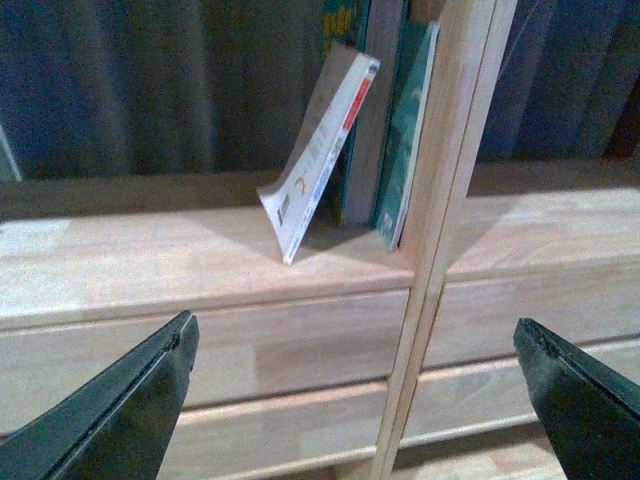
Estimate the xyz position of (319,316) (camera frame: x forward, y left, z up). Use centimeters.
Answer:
(40.7, 0.0, -7.2)

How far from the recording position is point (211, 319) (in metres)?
0.377

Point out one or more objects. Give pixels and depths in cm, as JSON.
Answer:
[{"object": "paperback", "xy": [320, 161], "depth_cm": 38.0}, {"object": "teal book", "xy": [405, 140], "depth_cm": 39.0}]

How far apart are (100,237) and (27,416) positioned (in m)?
0.190

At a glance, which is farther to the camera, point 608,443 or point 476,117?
point 476,117

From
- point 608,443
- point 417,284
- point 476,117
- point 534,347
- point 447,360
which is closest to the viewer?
point 608,443

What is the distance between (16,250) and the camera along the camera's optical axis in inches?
16.16

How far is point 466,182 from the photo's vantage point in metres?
0.361

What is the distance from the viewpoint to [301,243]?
1.469 ft

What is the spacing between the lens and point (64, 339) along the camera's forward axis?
0.352 m

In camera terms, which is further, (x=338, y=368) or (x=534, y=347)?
(x=338, y=368)

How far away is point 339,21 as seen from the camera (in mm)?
447

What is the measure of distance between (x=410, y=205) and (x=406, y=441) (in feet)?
1.227

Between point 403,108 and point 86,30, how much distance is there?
0.468 m

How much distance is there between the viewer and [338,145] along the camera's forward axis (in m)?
0.355

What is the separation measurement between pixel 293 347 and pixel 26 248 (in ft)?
0.981

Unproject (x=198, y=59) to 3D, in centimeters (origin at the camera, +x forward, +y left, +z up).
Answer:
(60.1, 18.3, 28.2)

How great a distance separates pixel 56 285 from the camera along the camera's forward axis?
0.366 meters
